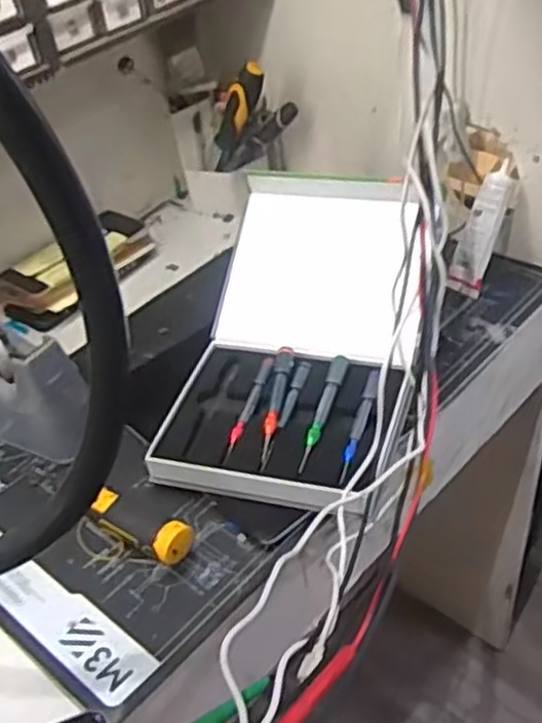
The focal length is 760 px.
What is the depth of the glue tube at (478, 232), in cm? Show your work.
Endpoints: (504, 167), (459, 292)
Physical size ≈ 13.1 cm
Size in pixels = √((504 - 459)² + (292 - 167)²) = 133 px
Depth = focal length × physical size / size in pixels = 760 × 13.1 / 133 = 74.9 cm
